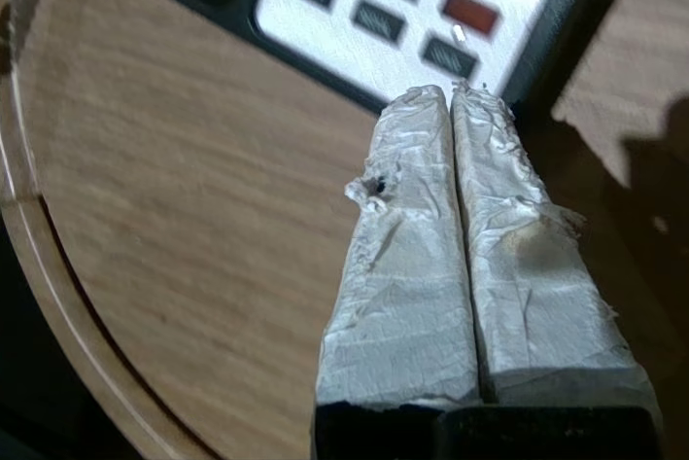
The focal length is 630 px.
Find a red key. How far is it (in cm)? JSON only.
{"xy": [468, 13], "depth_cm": 15.2}
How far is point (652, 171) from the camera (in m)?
0.171
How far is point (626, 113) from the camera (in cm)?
17.2
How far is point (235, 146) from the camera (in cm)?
21.7
